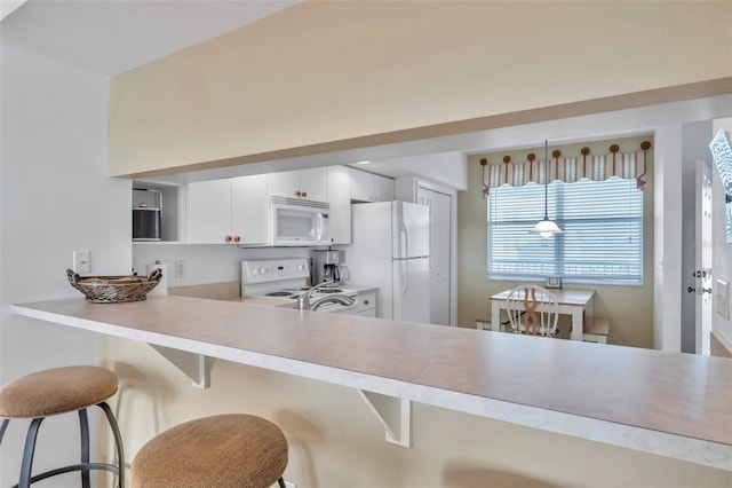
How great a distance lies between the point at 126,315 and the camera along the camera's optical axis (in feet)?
4.76

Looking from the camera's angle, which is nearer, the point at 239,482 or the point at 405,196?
the point at 239,482

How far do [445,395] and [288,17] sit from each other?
1.26 m

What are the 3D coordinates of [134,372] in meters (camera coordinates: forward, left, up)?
(1.96, 1.11, -0.62)

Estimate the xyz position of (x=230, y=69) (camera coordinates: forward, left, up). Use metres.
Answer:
(1.52, 0.50, 0.65)

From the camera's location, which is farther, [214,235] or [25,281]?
[214,235]

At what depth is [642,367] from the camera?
871mm

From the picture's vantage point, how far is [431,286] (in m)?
4.96

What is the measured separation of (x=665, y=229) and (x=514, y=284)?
2075 millimetres

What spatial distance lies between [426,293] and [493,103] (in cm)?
348

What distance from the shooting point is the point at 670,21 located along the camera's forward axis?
0.82 metres

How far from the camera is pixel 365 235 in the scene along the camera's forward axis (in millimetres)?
3918

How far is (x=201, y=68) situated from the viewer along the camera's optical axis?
161 cm

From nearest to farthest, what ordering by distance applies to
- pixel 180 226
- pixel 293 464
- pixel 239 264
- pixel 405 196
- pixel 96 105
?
pixel 293 464 → pixel 96 105 → pixel 180 226 → pixel 239 264 → pixel 405 196

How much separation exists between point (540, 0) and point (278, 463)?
129cm

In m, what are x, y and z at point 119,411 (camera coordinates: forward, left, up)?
(2.02, 1.21, -0.83)

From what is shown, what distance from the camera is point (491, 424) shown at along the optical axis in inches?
43.6

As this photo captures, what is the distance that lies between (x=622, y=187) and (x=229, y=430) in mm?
4965

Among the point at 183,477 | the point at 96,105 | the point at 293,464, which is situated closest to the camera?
the point at 183,477

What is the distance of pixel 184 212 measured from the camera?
2.45 metres

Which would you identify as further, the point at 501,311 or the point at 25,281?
the point at 501,311

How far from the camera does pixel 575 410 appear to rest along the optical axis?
65 centimetres

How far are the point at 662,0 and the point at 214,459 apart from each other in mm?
1418
